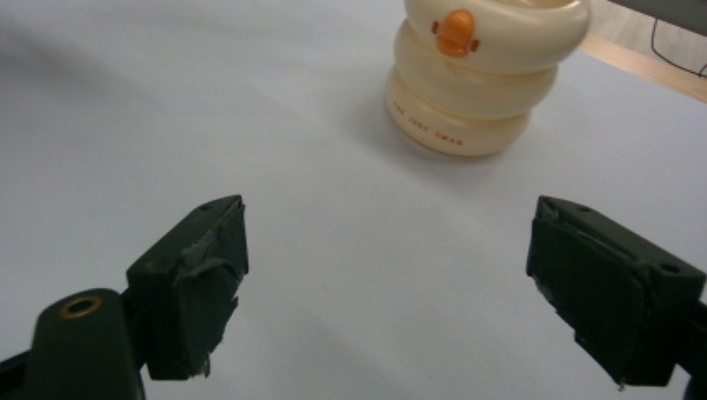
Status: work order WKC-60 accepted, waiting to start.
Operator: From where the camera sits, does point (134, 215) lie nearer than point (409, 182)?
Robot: yes
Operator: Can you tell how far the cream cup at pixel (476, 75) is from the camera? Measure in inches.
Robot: 7.9 inches
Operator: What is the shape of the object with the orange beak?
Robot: Round, like stacked rings
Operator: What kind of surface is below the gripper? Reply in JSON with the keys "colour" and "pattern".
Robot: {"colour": "white", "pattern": "plain"}
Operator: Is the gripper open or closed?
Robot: Open
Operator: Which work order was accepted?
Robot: WKC-60
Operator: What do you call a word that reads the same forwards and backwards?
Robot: A word that reads the same in both directions is called a palindrome.
